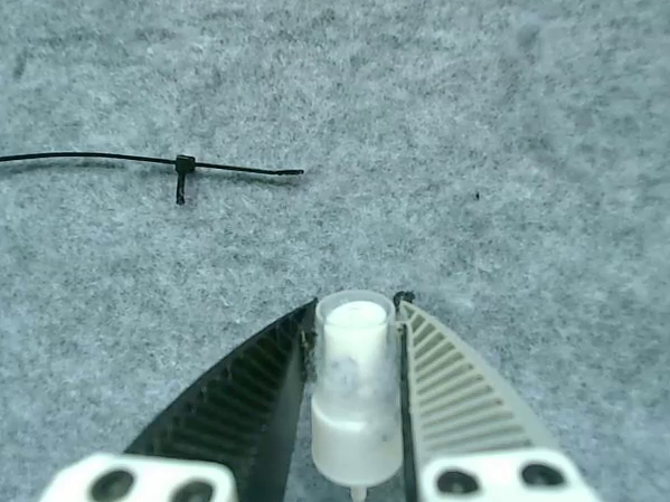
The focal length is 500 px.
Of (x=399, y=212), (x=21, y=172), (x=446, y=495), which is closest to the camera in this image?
(x=446, y=495)

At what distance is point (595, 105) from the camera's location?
127mm

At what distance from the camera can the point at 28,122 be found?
0.156m

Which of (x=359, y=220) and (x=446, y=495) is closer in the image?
(x=446, y=495)

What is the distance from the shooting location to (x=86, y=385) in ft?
0.538

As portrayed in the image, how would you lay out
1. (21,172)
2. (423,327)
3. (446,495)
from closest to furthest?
(446,495)
(423,327)
(21,172)

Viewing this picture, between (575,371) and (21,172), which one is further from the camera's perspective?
(21,172)

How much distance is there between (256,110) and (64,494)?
10.4cm

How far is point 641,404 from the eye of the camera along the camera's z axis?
0.134 m

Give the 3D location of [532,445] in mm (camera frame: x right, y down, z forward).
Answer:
(32, 31, 81)

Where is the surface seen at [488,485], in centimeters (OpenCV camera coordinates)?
(2.2, 3.3, 7.2)

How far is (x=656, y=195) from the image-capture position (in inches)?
4.99

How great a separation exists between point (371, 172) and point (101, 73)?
86 mm

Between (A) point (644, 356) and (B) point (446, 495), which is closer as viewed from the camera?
(B) point (446, 495)

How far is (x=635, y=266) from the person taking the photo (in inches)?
5.10

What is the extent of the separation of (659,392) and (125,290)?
0.504ft

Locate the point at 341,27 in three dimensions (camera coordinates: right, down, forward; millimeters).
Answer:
(2, -60, 136)

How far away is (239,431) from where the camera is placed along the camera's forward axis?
0.091 m

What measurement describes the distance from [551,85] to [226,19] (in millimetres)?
89

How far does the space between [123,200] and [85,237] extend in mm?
18

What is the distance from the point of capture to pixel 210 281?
5.96 inches

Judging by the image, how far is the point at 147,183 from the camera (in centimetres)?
15.1

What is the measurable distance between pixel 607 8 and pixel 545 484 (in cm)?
11.2
